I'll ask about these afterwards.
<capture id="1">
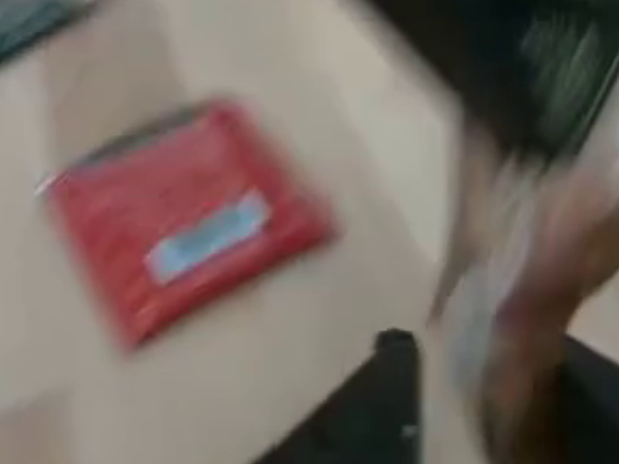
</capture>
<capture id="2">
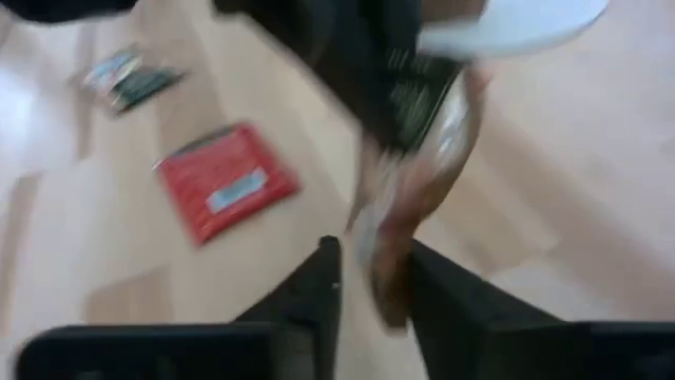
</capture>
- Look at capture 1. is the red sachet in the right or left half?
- left
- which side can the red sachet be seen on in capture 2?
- left
